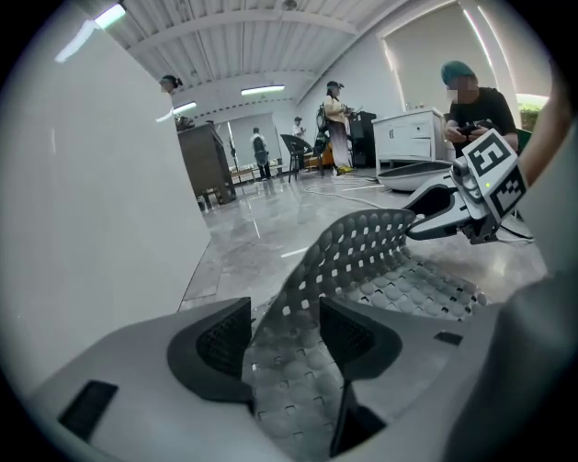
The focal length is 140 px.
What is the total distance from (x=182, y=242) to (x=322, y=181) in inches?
52.16

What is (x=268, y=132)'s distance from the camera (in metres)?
4.379

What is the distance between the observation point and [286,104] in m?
4.026

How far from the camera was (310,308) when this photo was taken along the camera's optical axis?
0.175 meters

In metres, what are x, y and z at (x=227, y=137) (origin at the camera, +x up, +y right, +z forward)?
(3.292, -2.150, 4.093)

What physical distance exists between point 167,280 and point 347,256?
0.323 m

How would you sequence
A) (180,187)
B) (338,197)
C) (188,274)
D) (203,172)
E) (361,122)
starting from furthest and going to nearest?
(361,122) > (203,172) > (338,197) > (180,187) > (188,274)

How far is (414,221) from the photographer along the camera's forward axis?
0.199m

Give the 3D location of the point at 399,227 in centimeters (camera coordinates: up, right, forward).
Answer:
(0.6, 19.3, 20.7)

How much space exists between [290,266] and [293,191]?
891 millimetres

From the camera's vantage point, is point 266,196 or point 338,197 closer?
point 338,197

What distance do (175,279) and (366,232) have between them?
1.190 ft

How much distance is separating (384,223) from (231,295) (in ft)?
0.952

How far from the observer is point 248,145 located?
4.417 m

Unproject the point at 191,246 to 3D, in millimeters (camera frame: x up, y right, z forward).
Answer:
(-44, -270, 339)

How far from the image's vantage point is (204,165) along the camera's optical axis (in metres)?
1.046

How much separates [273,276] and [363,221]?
0.186 meters

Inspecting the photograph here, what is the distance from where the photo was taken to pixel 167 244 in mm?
238

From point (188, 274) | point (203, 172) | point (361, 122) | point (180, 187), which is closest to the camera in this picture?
point (188, 274)

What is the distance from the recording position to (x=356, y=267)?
0.213 meters

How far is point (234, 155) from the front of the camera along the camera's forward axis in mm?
4328

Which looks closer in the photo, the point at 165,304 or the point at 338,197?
the point at 165,304

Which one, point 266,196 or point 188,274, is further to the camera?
point 266,196
